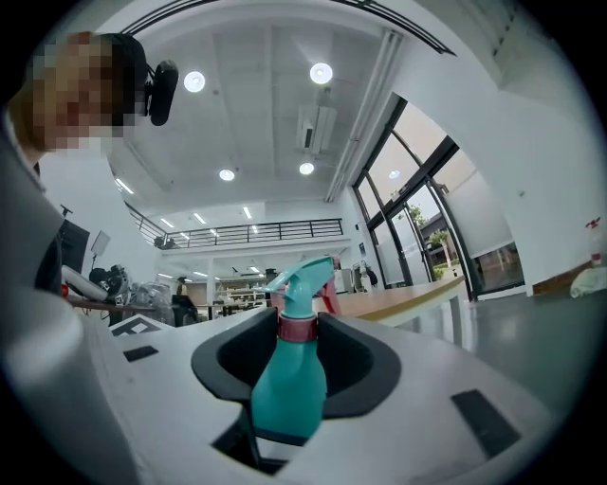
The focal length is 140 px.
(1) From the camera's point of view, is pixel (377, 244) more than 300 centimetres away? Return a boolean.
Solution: true
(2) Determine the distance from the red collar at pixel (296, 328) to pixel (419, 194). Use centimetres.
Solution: Just about 364.5 centimetres.
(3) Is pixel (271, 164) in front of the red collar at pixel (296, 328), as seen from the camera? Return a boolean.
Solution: false
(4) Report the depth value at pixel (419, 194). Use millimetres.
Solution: I'd estimate 2468 millimetres.
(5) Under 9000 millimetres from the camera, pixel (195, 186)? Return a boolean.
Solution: true
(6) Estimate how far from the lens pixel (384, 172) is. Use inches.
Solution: I'd say 132.5 inches.
